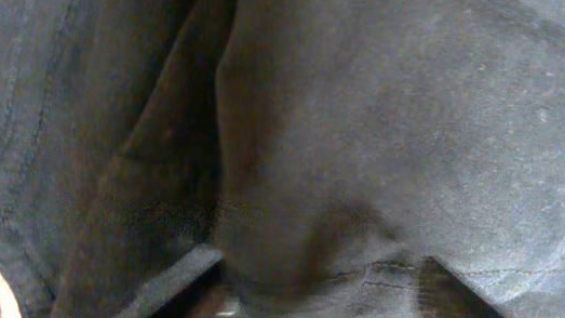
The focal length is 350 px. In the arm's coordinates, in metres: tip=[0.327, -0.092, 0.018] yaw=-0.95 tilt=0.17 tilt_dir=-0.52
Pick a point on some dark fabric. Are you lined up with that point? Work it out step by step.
Dark fabric: pixel (436, 84)
Where the gripper would land: (325, 245)
Error right in the picture ≈ 0.032 m
Error up in the picture ≈ 0.046 m
Picture right, in the arm's axes = (cos(yaw), sin(yaw)) = (cos(-0.95), sin(-0.95)) = (0.582, -0.813)
Picture up, in the arm's axes = (-sin(yaw), cos(yaw)) = (0.813, 0.582)
Move = error right × picture right + error up × picture up = 0.032 × (0.582, -0.813) + 0.046 × (0.813, 0.582) = (0.056, 0.001) m
New position = tip + move = (0.327, -0.092) + (0.056, 0.001) = (0.383, -0.091) m
Distance to move = √(0.056² + 0.001²) = 0.056 m
Lined up (within 0.02 m)? 0.056 ≥ 0.02, so no
